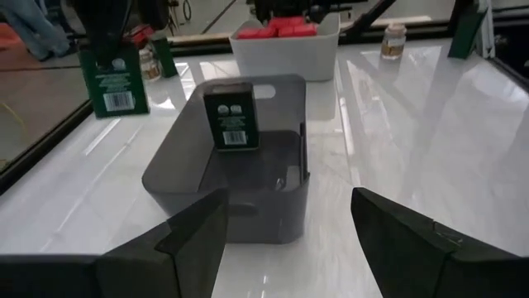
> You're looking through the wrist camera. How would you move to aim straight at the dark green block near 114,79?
7.1 inches left / 1.2 inches up
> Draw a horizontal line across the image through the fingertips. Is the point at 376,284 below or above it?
below
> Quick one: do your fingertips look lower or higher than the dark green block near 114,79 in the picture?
lower
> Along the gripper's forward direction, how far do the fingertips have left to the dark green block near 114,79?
approximately 8.1 inches
